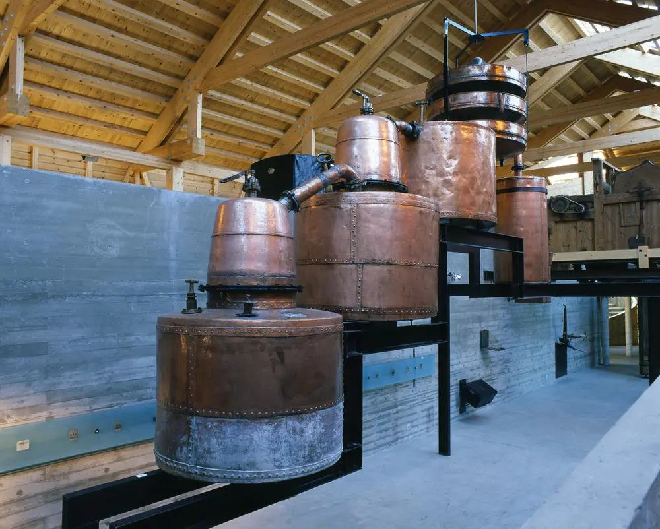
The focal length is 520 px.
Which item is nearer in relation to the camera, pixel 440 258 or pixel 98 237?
pixel 98 237

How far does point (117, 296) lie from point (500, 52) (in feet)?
32.8

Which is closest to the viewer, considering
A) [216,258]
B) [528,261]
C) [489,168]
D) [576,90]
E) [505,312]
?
[216,258]

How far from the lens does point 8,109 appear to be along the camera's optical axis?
614 cm

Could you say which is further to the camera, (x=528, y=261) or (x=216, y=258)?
(x=528, y=261)

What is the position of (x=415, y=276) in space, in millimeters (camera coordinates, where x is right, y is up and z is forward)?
(658, -89, 3990)

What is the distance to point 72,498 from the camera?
107 inches

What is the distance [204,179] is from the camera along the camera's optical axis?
12117mm

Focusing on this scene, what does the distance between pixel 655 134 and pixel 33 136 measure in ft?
39.5

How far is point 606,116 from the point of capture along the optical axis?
16328 mm

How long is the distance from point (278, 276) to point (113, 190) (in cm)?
193

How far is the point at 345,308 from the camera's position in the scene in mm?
3912

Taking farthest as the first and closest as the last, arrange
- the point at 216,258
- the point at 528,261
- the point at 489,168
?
1. the point at 528,261
2. the point at 489,168
3. the point at 216,258

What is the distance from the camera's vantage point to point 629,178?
8.63 meters

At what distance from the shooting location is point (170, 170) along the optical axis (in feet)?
29.0

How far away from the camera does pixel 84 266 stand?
4012mm

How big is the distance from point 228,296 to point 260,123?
8.12 metres

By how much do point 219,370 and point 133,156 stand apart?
22.3 ft

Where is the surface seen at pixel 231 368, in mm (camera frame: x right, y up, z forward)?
(-510, -537, 2678)

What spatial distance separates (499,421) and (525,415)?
674 mm

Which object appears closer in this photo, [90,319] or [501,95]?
[90,319]

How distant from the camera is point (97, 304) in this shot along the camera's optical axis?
160 inches

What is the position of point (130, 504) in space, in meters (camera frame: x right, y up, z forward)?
(-1.14, -1.37, 2.96)
